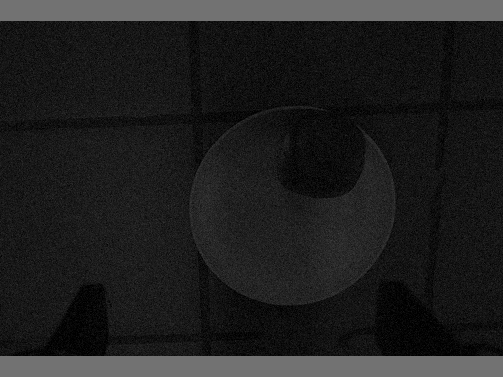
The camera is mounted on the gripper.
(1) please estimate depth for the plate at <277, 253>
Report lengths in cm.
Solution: 46.6
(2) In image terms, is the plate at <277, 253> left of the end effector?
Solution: Nope.
